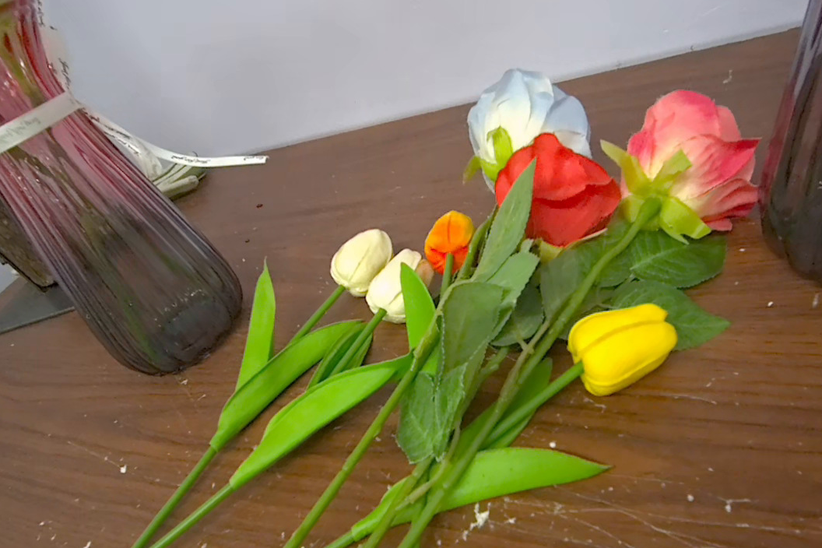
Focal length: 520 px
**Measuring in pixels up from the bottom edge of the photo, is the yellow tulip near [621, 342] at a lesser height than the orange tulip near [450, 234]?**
yes

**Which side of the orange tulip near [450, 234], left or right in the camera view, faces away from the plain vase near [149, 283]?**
right

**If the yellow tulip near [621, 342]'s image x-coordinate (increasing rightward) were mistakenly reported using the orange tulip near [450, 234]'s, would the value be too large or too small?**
too small

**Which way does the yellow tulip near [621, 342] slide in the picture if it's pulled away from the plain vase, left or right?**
right

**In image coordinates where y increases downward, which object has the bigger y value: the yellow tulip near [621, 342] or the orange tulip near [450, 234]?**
the yellow tulip

